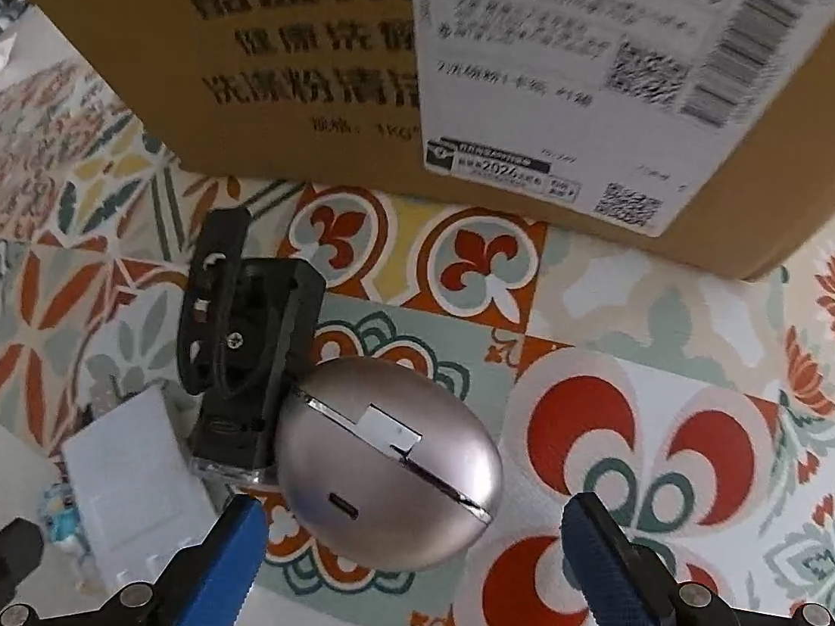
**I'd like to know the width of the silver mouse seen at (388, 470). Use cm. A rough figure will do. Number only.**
6

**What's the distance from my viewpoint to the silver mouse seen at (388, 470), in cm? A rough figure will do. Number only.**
11

